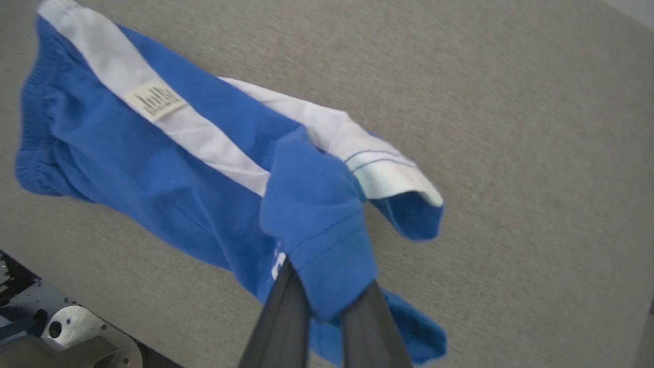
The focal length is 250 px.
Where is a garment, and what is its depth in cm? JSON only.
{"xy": [150, 142], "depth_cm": 17.2}
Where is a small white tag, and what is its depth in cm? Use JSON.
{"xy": [153, 98], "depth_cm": 17.2}
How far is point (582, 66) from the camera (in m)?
0.229
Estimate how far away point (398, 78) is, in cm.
20.9
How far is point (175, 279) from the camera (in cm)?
19.4
